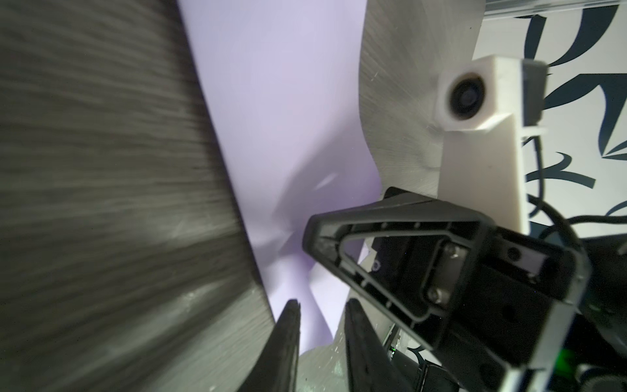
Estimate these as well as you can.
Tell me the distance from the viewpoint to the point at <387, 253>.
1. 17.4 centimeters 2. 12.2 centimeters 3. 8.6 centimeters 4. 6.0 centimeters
2.
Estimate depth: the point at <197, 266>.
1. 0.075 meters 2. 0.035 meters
1.
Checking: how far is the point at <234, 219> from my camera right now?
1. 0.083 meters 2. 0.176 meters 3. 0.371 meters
1.
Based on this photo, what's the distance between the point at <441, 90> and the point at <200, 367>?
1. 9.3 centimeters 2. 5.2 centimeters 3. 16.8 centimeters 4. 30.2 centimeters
3.
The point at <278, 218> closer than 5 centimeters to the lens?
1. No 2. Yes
1.
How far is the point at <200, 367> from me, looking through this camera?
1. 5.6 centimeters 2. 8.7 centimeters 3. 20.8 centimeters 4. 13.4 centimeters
2.
